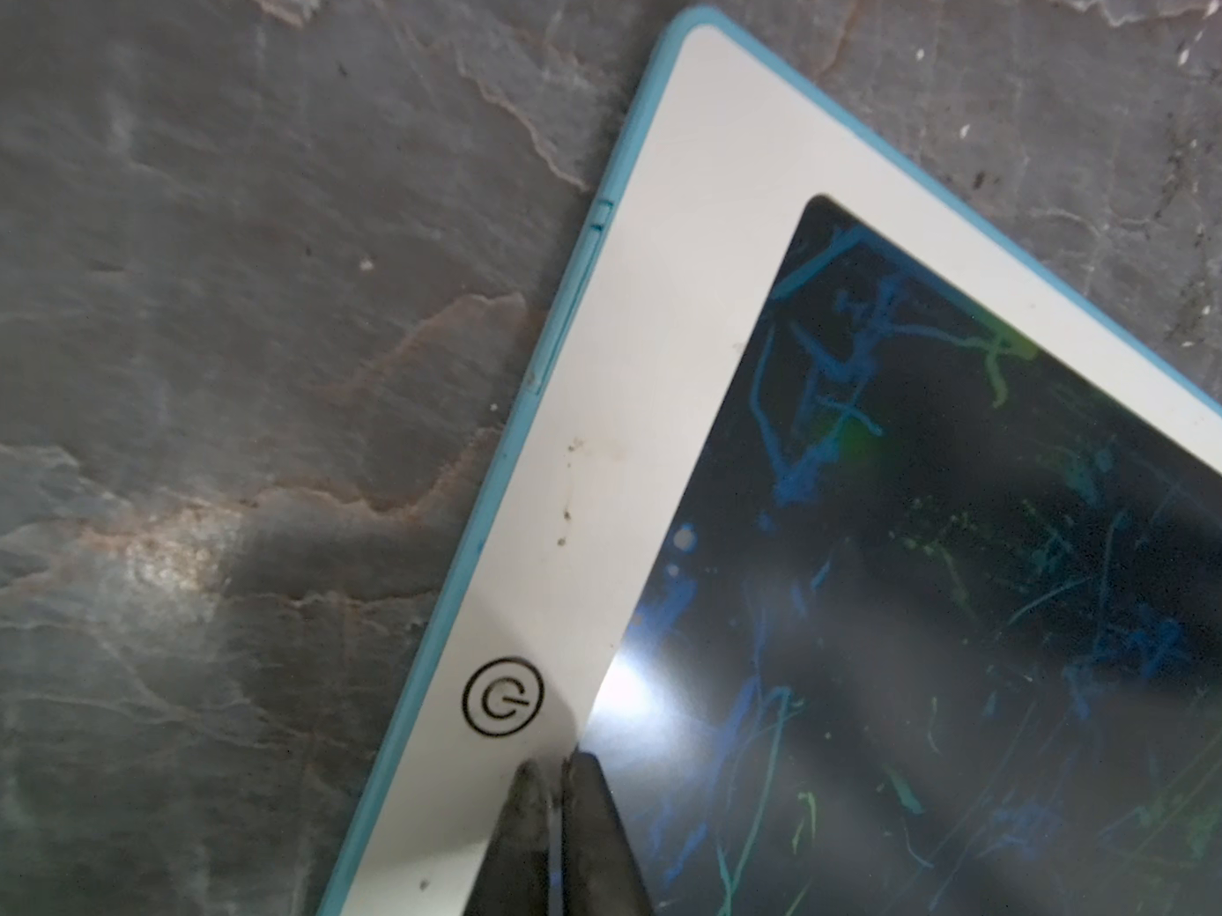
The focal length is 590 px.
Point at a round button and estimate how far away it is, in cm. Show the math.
Location: (507, 688)
Edges: (465, 716), (542, 678)
Span in pixels = sqrt((542 - 465)^2 + (716 - 678)^2) = 86 px
Actual span: about 1.3 cm
Distance from the camera = focal length * actual span / span in pixels = 590 * 1.3 / 86 = 8.9 cm
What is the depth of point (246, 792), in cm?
8.8
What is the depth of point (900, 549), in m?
0.107
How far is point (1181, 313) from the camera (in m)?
0.120
